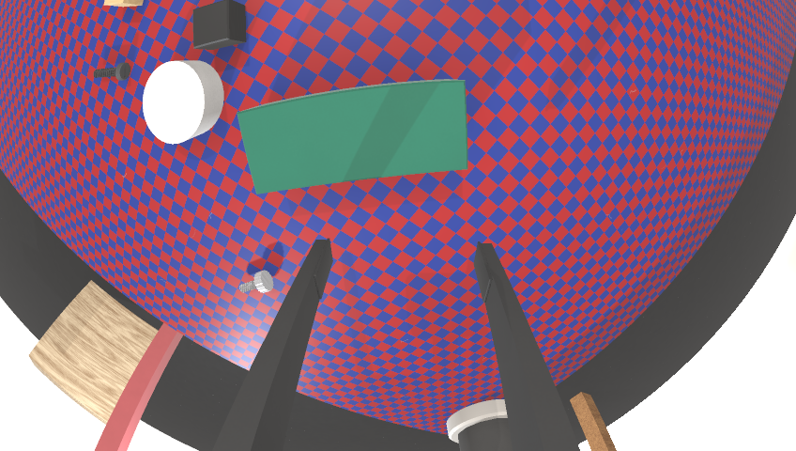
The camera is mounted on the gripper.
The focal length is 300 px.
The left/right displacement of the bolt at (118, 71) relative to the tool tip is 6.7 inches left.
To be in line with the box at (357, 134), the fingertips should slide 0.7 inches left.
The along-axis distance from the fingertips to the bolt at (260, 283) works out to 0.6 inches.
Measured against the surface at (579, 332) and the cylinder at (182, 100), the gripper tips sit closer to the cylinder at (182, 100).
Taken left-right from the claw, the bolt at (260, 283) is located 3.6 inches left.
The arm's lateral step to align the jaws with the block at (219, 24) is 3.4 inches left.
